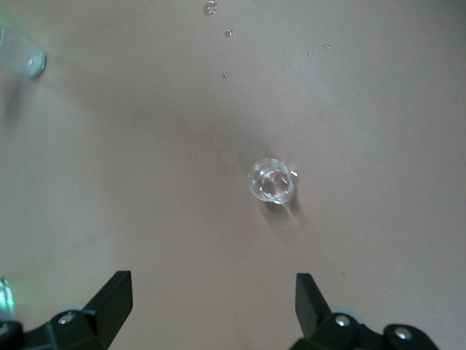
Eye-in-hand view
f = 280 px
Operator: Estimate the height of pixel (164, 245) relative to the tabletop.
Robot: Its height is 0.0 inches.
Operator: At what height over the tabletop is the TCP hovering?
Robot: I'd estimate 8.1 inches.
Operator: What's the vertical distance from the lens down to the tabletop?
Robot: It's 14.3 inches up.
